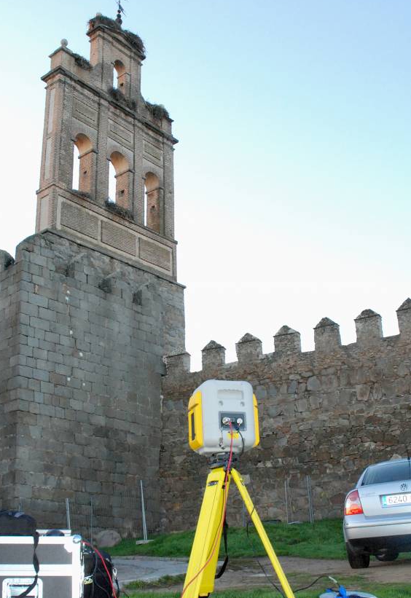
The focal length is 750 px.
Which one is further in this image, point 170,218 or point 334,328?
point 170,218

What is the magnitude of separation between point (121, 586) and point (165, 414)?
9613mm

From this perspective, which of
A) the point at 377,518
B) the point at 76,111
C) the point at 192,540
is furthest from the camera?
the point at 76,111

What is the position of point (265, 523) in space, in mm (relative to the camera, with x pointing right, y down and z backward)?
(1142, 4265, -14255)

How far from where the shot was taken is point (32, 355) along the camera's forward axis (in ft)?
47.3

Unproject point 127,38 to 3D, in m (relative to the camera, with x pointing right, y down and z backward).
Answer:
(-2.29, -7.67, -22.08)

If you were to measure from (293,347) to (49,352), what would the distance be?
505 cm

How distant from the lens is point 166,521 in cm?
1637

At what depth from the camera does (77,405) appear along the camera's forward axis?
49.2 feet

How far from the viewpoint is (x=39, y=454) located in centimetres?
1391

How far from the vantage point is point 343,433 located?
48.7 feet

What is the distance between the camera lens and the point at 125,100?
2115 centimetres

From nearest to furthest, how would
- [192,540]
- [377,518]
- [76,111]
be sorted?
[377,518]
[192,540]
[76,111]

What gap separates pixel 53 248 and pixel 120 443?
438cm

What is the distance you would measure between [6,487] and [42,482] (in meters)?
0.68

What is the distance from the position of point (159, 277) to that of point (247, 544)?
9.17 metres

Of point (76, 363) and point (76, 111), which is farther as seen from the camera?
point (76, 111)

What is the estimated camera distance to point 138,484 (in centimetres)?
1604

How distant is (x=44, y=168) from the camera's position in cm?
1866

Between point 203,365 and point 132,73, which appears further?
point 132,73

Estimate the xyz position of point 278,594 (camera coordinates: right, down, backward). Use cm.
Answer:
(59, 240, -608)

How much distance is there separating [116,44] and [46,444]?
1270 centimetres

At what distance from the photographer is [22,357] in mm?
14208
